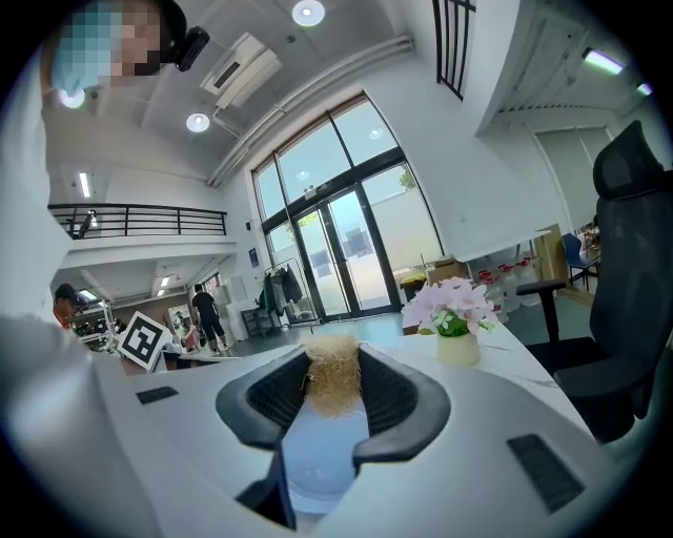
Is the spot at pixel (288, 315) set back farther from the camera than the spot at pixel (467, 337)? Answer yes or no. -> yes
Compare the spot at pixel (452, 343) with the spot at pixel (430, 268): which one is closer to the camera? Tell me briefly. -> The spot at pixel (452, 343) is closer.
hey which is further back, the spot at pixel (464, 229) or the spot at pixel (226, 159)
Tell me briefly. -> My answer is the spot at pixel (226, 159).
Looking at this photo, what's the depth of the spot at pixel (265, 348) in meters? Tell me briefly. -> 2.62 m or so.
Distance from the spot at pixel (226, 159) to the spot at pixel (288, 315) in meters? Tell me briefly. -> ~4.38 m
